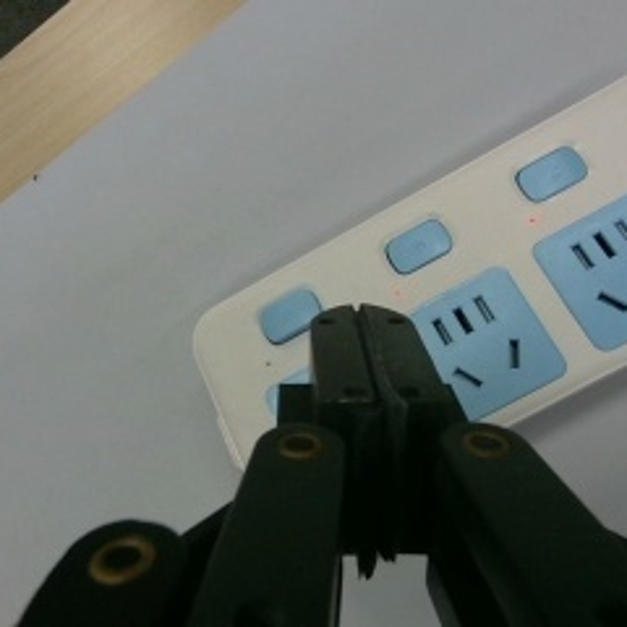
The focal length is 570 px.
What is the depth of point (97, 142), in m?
0.24
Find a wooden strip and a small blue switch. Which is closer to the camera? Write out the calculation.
Wooden strip: at (108, 43), depth: about 28.6 cm
Small blue switch: at (555, 173), depth: about 15.8 cm
Comparison: 15.8 < 28.6
Answer: small blue switch
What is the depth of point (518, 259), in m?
0.15
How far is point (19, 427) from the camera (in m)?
0.21
